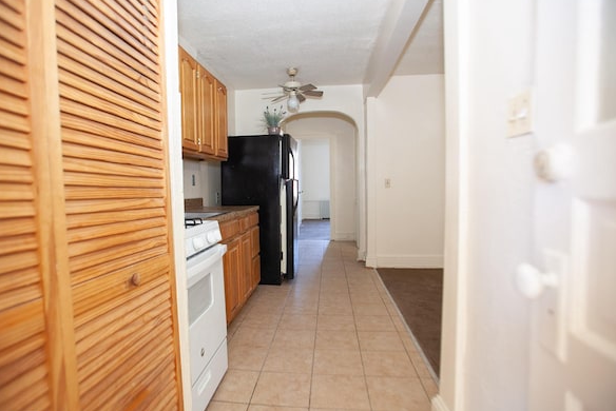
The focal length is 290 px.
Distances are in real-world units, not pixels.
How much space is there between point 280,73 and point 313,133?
8.67 ft

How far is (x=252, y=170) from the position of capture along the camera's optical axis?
10.3 ft

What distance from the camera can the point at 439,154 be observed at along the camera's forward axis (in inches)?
148

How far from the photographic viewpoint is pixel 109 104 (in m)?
0.71

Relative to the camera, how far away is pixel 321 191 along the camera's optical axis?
9.52 m

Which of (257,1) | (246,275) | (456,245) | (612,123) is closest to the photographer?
(612,123)

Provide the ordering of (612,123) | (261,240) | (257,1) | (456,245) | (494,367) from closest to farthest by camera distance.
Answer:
1. (612,123)
2. (494,367)
3. (456,245)
4. (257,1)
5. (261,240)

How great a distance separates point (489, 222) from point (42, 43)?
1188 mm

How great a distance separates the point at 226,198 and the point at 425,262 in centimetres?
265

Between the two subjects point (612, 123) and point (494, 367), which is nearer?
point (612, 123)

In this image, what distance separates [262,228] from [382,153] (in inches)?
72.9

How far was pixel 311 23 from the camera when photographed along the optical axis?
2.42m

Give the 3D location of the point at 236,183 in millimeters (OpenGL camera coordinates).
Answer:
(-786, 235, -3181)

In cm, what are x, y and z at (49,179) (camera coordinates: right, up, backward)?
(-49, 5, -54)

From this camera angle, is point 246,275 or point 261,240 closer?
point 246,275

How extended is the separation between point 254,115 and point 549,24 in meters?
3.66

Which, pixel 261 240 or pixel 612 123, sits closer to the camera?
pixel 612 123

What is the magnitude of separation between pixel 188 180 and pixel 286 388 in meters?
2.08

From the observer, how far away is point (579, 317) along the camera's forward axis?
1.67ft

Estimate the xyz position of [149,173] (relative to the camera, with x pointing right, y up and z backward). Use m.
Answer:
(-0.47, 0.09, -0.85)

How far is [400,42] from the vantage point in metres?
2.28

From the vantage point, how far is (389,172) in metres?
3.83

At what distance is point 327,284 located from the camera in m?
3.24
